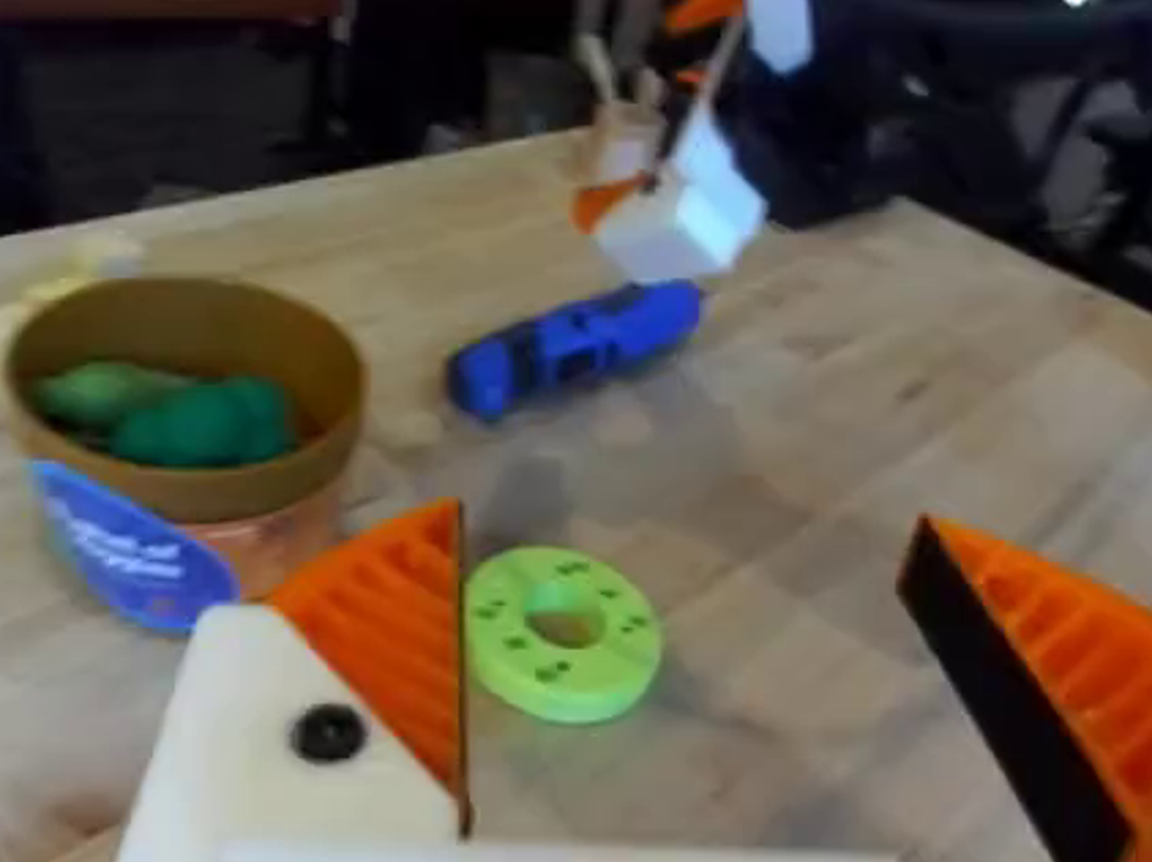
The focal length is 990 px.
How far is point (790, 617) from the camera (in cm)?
49.1
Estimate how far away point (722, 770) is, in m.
0.415
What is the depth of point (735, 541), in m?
0.528
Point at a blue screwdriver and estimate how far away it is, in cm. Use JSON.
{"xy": [574, 342], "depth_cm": 58.4}
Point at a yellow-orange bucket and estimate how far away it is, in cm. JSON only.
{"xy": [176, 527], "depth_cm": 36.4}
